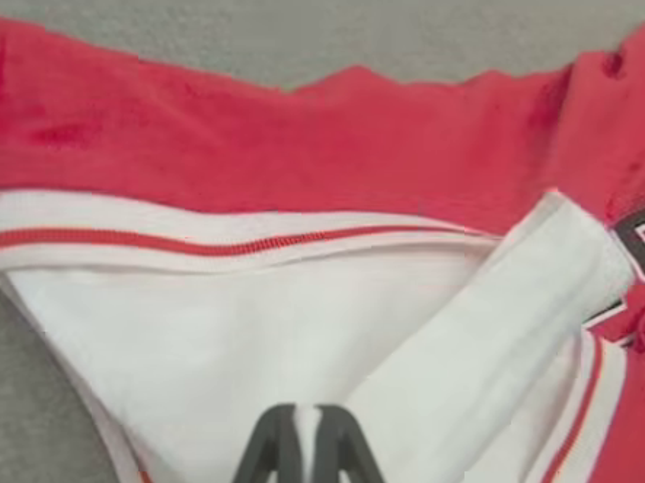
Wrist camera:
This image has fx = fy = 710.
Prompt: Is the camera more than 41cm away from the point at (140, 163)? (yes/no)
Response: no

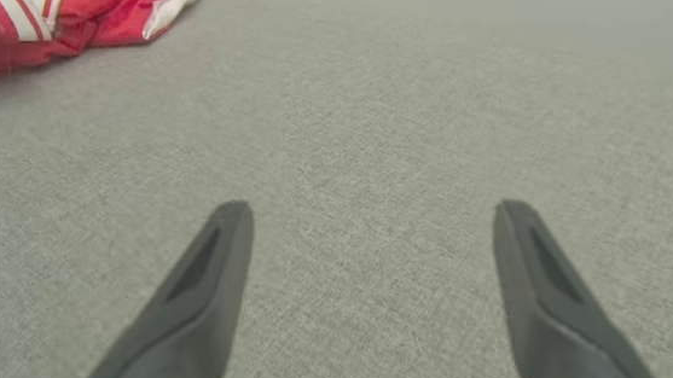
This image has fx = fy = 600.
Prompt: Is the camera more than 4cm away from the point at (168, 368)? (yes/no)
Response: yes

